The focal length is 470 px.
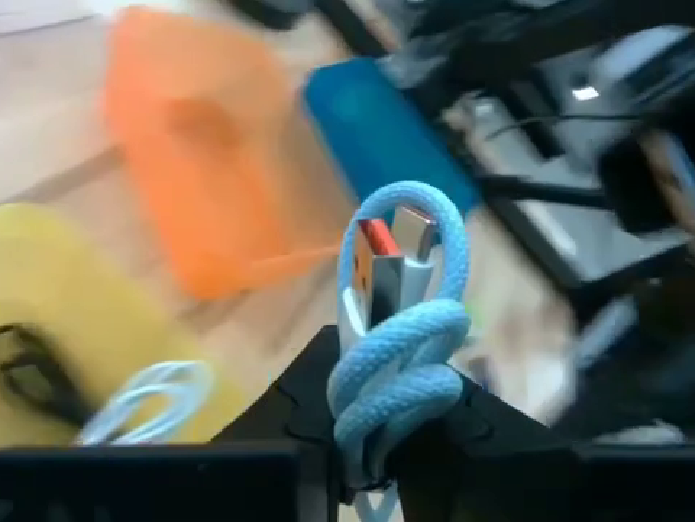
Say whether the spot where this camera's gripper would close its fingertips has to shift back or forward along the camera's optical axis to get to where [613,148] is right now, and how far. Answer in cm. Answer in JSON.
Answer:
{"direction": "forward", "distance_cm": 7.2}

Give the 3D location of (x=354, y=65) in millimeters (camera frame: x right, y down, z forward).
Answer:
(6, -190, 459)

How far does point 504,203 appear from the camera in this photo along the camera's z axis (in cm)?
68.6

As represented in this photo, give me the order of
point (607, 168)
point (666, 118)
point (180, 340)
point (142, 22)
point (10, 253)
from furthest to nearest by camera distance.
point (142, 22)
point (180, 340)
point (10, 253)
point (607, 168)
point (666, 118)

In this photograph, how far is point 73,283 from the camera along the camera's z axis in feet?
0.800

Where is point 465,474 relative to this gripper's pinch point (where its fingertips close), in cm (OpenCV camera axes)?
(1.2, 0.7, -5.0)

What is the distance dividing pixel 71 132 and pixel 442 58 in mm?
458

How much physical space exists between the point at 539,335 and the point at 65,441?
0.537 m

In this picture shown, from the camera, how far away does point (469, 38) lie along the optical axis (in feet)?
1.858

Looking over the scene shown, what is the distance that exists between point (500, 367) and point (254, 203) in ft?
1.020

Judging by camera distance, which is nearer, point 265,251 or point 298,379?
point 298,379

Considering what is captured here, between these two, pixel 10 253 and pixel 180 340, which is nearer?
pixel 10 253

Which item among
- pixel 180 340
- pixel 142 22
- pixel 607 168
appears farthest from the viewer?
pixel 142 22

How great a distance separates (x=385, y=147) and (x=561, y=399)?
359mm

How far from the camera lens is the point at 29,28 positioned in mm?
305

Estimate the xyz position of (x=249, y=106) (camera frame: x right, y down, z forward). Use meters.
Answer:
(-0.090, -0.141, 0.425)

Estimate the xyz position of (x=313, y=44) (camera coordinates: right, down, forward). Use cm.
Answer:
(-4.2, -26.2, 56.7)

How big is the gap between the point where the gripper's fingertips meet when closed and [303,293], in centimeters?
25.4

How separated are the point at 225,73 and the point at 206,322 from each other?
24.7 centimetres

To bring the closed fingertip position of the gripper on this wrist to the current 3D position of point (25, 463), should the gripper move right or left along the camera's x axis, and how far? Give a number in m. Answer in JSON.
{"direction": "left", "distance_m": 0.027}

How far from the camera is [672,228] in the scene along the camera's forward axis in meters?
0.179

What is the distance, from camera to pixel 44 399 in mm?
207

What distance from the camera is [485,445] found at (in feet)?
0.192

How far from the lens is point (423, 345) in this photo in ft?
0.213

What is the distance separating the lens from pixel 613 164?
0.183m

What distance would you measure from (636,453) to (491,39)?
58.3 cm

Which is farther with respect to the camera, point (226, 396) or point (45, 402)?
point (226, 396)
